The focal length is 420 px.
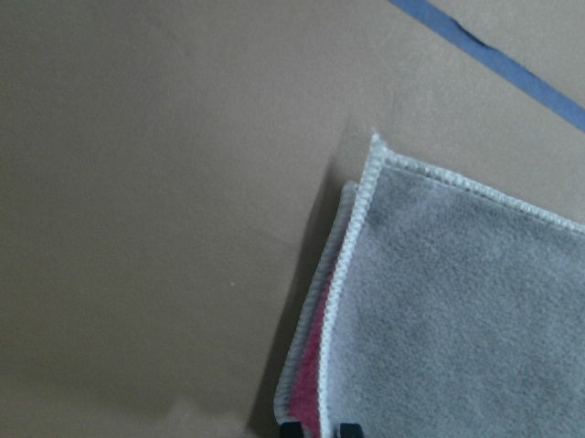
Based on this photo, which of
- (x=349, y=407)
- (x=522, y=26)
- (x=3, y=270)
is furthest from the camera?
(x=522, y=26)

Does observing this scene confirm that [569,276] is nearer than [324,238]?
No

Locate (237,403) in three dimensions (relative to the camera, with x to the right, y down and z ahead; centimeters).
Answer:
(-2.2, 7.3, 16.8)

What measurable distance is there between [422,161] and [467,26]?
2.70 inches

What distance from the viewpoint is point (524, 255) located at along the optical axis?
20.4cm

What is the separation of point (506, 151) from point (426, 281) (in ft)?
0.24

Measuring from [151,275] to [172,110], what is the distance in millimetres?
64

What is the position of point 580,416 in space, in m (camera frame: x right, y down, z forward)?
(0.142, 0.097, 0.208)

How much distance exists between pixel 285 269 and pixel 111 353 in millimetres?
73

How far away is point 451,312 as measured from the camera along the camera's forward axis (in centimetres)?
19.3

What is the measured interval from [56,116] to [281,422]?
0.479 feet

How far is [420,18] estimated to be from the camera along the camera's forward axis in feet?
0.63

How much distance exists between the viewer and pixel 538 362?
206 mm

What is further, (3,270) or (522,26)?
(522,26)

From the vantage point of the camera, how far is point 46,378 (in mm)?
153

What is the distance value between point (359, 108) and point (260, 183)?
0.180 ft

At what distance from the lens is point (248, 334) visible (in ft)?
0.56

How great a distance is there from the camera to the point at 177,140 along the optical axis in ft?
0.54

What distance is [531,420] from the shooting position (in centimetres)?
20.4

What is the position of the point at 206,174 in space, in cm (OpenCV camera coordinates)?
(-3.4, -1.8, 16.8)

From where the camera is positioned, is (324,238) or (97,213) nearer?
(97,213)

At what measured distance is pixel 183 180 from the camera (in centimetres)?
16.6

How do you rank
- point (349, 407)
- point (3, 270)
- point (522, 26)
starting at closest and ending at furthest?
point (3, 270)
point (349, 407)
point (522, 26)
